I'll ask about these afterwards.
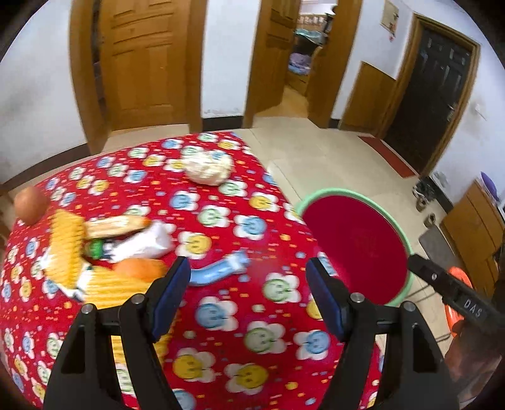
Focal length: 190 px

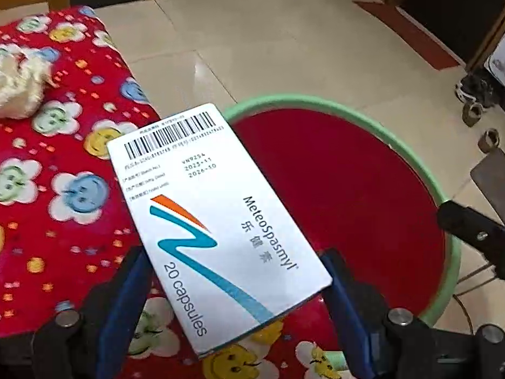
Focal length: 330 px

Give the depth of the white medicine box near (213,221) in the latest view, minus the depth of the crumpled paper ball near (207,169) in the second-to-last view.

-14.5 cm.

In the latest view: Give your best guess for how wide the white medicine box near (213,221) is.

4.9 cm.

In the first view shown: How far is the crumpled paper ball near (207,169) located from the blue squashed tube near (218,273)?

13.9 cm.

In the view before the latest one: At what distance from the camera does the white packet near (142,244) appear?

17.7 cm.

